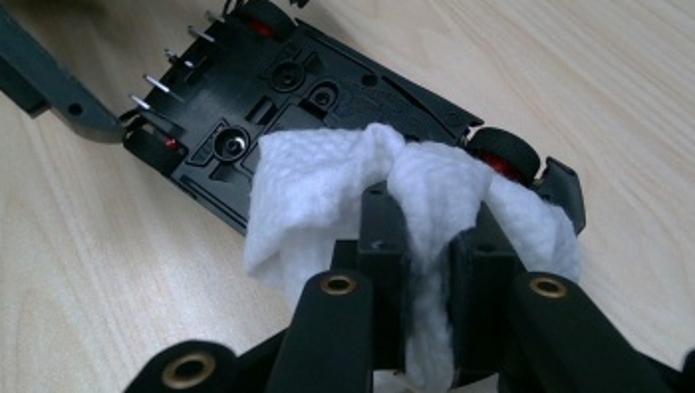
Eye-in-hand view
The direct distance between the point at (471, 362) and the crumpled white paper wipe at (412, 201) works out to 30 millimetres.
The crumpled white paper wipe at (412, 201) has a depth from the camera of 80 millimetres.
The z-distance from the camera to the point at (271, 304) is 138 millimetres.
